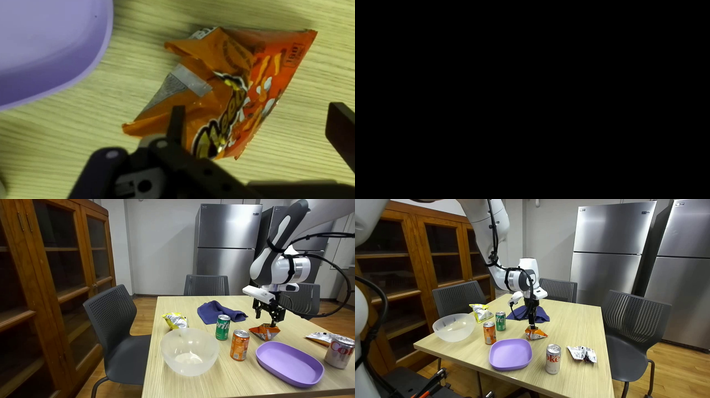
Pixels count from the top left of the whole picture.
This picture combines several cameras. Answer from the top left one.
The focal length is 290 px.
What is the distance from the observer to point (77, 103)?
23.5 cm

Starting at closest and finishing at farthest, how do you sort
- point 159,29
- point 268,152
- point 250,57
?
point 250,57
point 159,29
point 268,152

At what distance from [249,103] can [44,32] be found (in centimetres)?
14.6

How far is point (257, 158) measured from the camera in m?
0.258

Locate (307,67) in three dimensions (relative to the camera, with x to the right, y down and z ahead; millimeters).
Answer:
(99, -24, 215)

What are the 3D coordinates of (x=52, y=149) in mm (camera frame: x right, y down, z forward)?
(-104, 42, 257)

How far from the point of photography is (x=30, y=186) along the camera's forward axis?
27.7 cm

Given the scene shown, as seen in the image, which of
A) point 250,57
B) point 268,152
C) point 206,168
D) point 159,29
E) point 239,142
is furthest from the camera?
point 268,152

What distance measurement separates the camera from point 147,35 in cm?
20.7

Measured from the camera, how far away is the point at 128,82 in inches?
8.86

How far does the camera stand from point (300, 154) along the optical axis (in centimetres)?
25.5

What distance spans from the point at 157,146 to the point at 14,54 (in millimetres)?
150

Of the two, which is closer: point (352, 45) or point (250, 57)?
point (250, 57)

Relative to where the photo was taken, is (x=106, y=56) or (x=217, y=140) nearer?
(x=217, y=140)

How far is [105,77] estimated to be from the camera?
8.80 inches

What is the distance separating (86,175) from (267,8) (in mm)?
157

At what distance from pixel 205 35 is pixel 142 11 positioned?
5.4 cm

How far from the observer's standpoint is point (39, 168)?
0.267m

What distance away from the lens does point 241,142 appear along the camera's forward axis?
18.0 centimetres

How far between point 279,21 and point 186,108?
0.101m

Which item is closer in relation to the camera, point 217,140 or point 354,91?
point 217,140

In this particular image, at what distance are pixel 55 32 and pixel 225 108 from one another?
0.131 m

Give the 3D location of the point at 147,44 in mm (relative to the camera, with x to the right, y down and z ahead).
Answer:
(-21, -39, 210)
